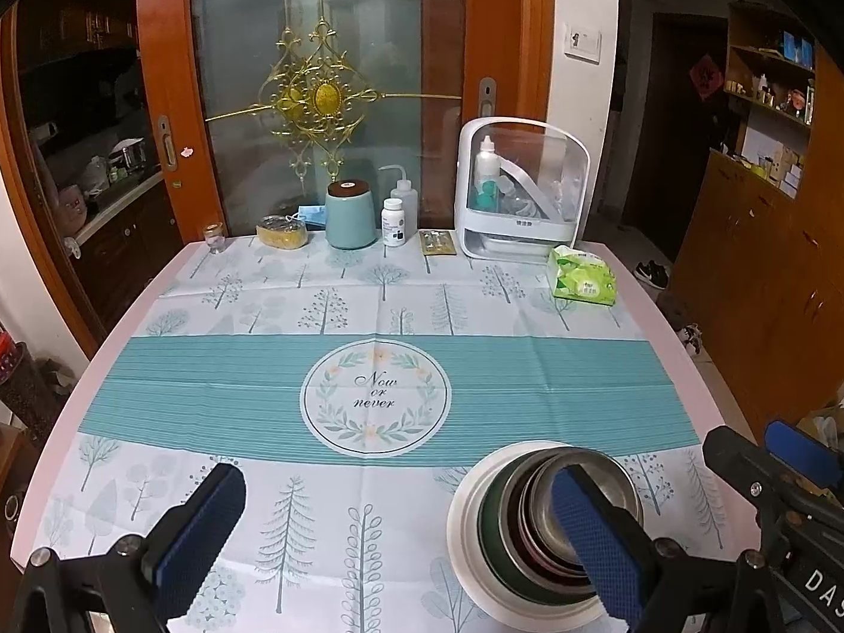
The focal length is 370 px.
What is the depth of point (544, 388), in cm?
49.5
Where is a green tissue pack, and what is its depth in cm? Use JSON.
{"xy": [582, 276], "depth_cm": 61.5}
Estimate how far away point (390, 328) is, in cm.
58.7
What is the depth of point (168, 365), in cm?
53.3
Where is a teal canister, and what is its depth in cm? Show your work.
Position in the image: (350, 216)
Endpoints: (325, 217), (375, 212)
Apparent size = sqrt((375 - 325)^2 + (217 - 212)^2) = 50 px
Physical size: about 10.5 cm
Depth = focal length * physical size / apparent size = 370 * 10.5 / 50 = 77.7 cm
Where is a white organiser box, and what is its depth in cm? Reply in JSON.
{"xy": [517, 198], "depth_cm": 62.3}
